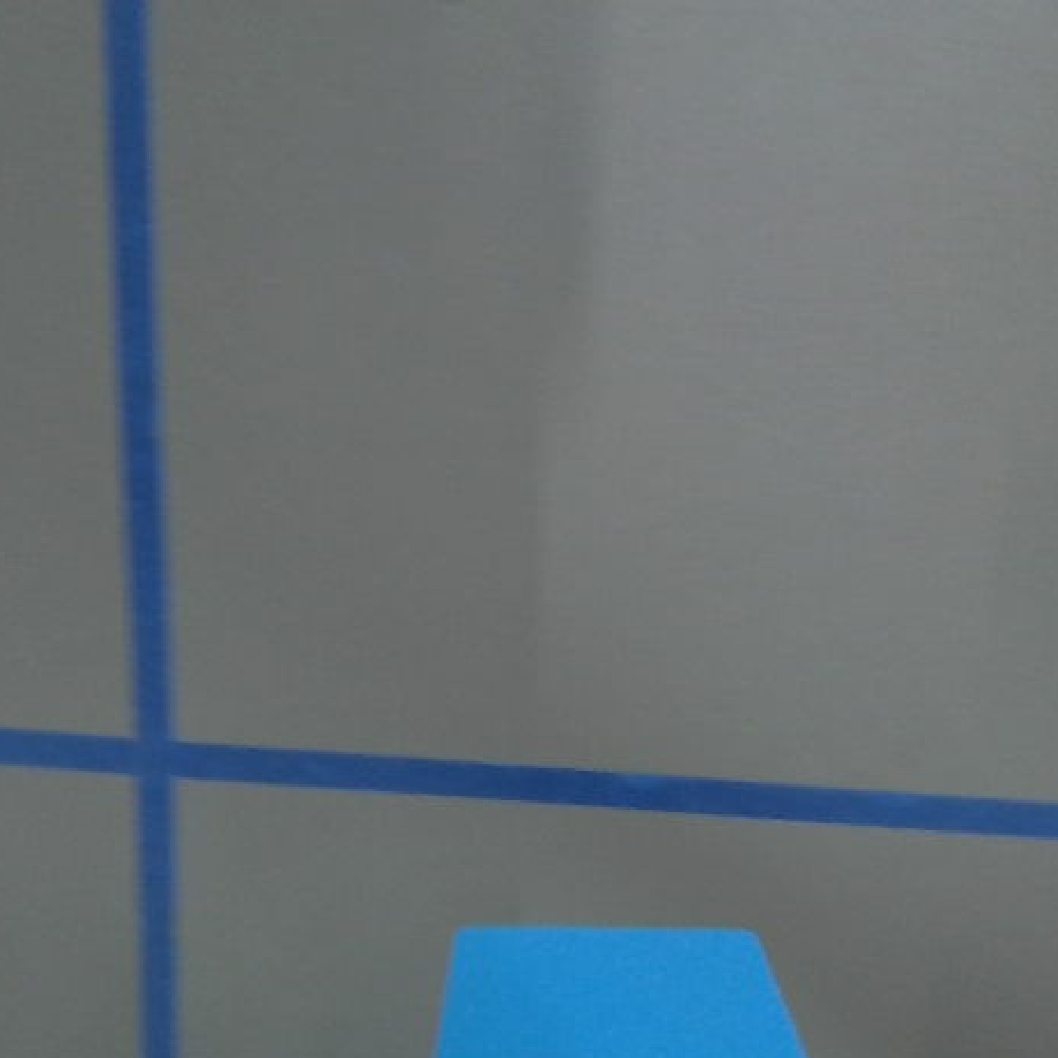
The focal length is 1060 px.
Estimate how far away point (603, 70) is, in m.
0.24
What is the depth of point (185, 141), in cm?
23.9
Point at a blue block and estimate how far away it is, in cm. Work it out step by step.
Position in the image: (557, 1013)
Edge pixels: (442, 1015), (787, 1015)
Apparent size = 787 - 442 = 345 px
Physical size ≈ 4.7 cm
Depth = focal length × physical size / apparent size = 1060 × 4.7 / 345 = 14.4 cm
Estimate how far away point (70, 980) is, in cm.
27.6
